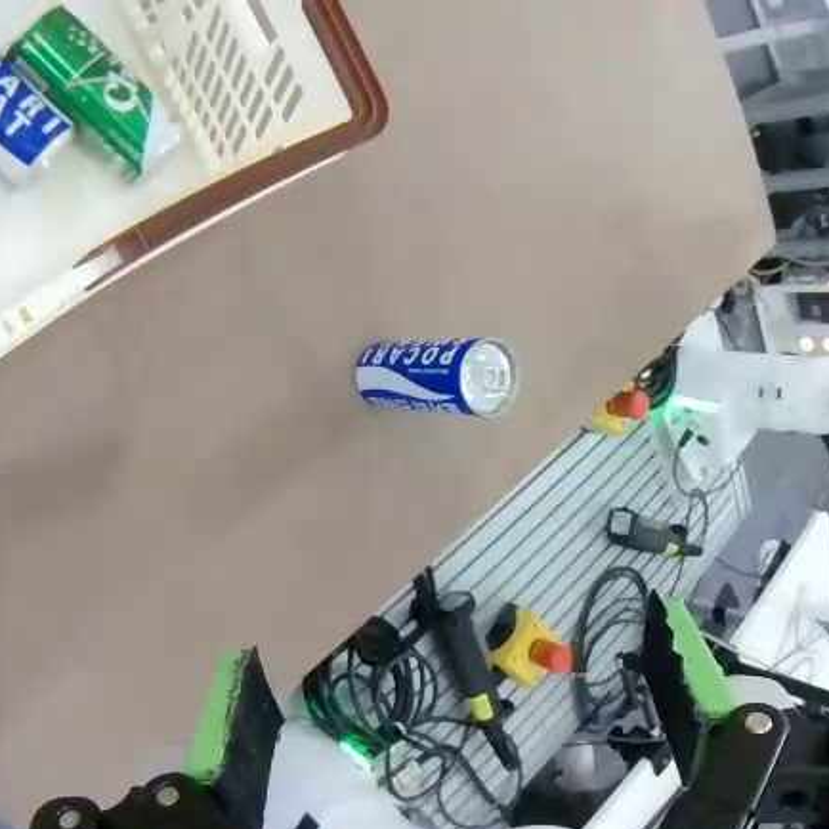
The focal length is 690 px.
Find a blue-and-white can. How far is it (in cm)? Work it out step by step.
Position in the image: (467, 373)
Edges: (436, 340), (436, 411)
Size in pixels = 411 - 340 = 71 px
True size ≈ 4.9 cm
Depth = focal length · true size / size in pixels = 690 · 4.9 / 71 = 47.6 cm
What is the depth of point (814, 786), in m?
0.086
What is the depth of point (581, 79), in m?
0.574
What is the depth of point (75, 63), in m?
0.338
